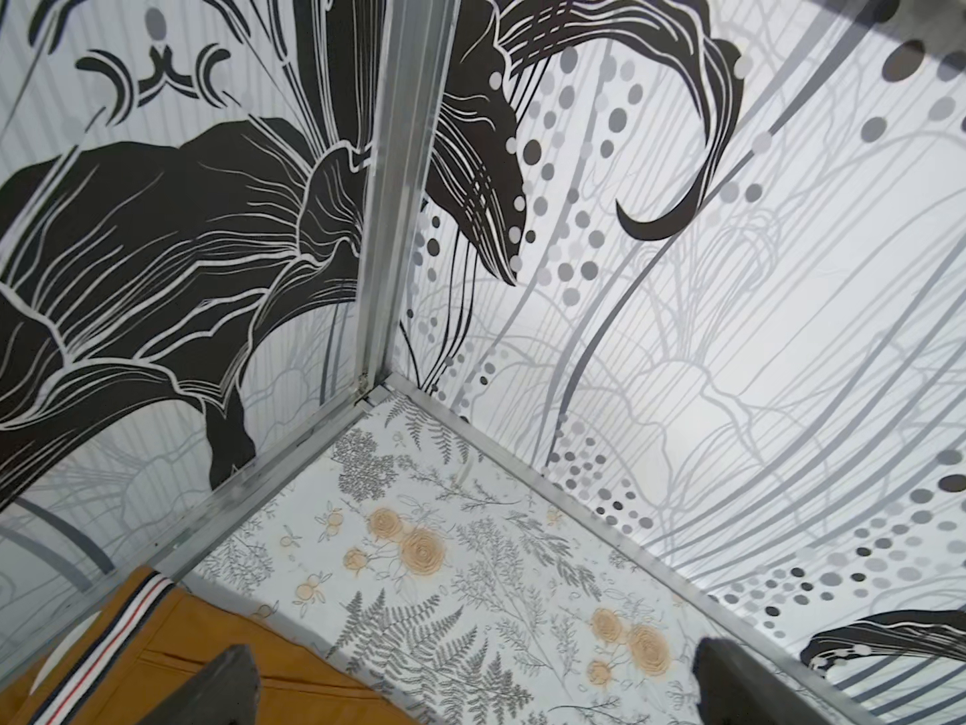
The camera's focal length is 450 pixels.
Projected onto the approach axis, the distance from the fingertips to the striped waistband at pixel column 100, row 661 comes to 12.7 cm.
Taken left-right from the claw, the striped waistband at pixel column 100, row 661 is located 24.0 cm left.
